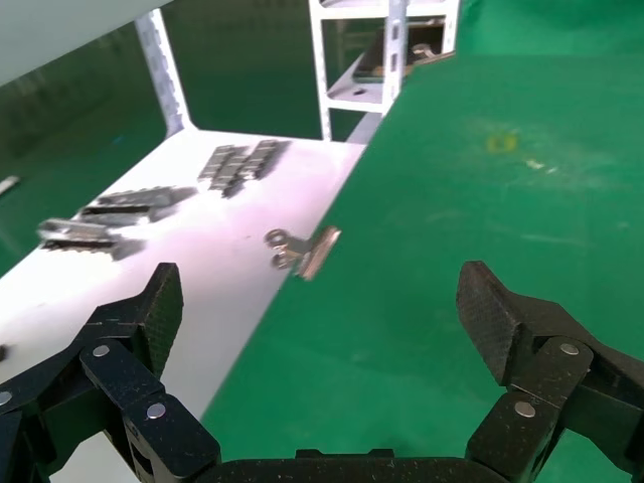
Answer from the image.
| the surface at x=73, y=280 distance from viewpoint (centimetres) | 54 |
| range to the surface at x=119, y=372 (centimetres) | 10 |
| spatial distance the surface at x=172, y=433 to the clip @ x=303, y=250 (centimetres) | 33 |
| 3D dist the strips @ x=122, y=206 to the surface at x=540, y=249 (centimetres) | 53 |
